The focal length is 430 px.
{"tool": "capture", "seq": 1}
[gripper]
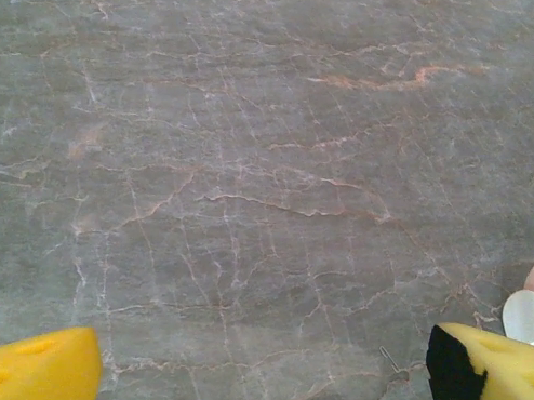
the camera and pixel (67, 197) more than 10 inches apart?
No.

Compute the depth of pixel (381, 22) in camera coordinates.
13.4 inches.

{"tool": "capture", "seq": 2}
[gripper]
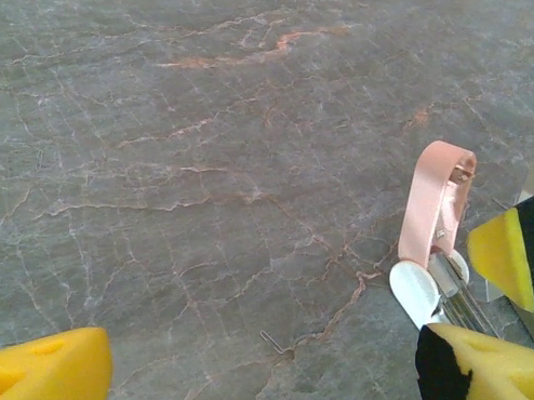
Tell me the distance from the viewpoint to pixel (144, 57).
9.9 inches.

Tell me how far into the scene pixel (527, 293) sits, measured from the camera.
5.5 inches.

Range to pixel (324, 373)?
7.0 inches.

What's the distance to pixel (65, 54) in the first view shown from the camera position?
8.6 inches.

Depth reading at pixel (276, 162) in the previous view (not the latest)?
8.9 inches.

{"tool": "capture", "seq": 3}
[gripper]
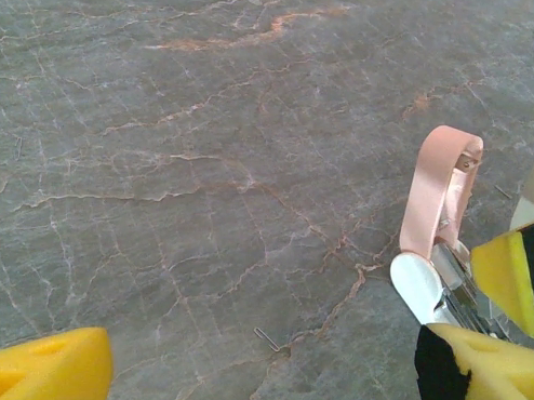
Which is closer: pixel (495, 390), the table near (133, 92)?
Pixel (495, 390).

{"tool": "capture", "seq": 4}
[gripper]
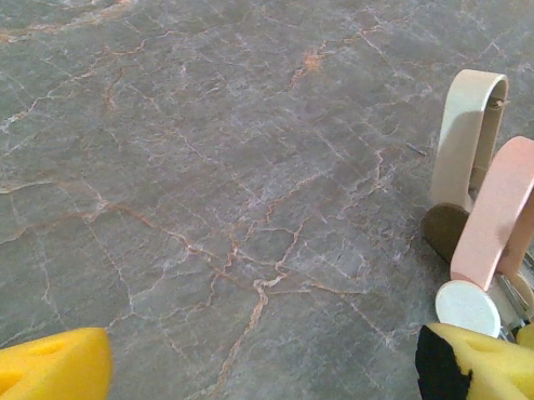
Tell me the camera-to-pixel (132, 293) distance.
5.6 inches.

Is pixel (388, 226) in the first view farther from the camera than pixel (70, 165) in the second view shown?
Yes.

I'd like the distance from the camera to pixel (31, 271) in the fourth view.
5.3 inches.

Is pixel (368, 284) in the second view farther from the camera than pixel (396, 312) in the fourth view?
Yes.

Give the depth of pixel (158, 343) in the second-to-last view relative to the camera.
6.1 inches.

